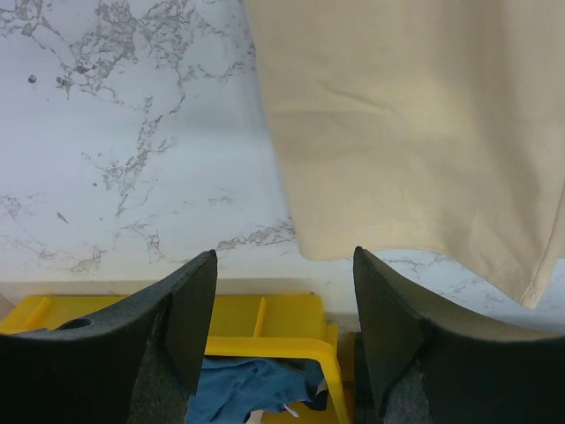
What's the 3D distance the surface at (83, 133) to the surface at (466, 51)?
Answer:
Measured point to point, the surface at (83, 133) and the surface at (466, 51) are 232mm apart.
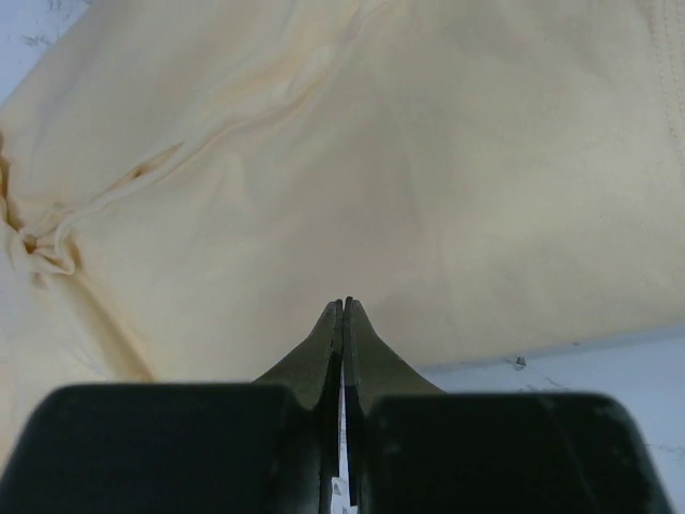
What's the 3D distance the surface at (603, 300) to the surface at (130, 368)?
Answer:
Measured point to point, the surface at (603, 300) and the surface at (130, 368) are 323mm apart.
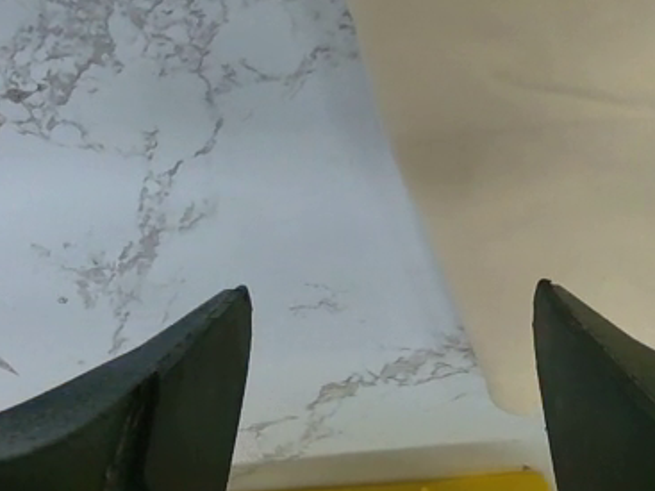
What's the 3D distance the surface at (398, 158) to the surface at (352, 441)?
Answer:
Measured point to point, the surface at (398, 158) and the surface at (352, 441) are 159mm apart.
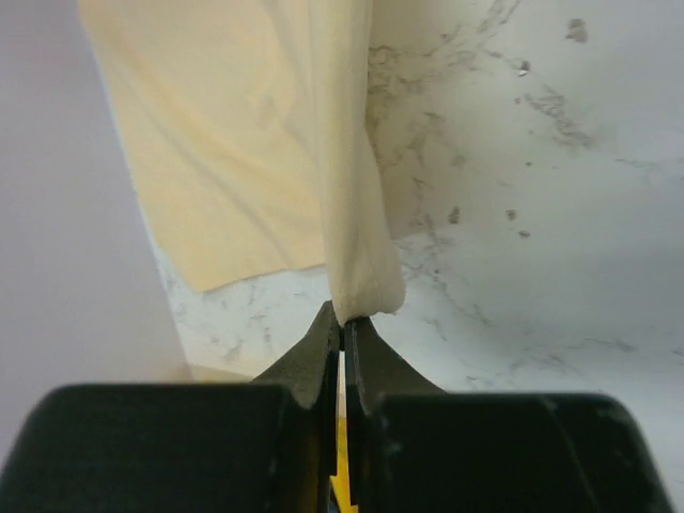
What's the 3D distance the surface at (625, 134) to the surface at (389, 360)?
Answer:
Measured point to point, the surface at (625, 134) and the surface at (389, 360) are 157mm apart.
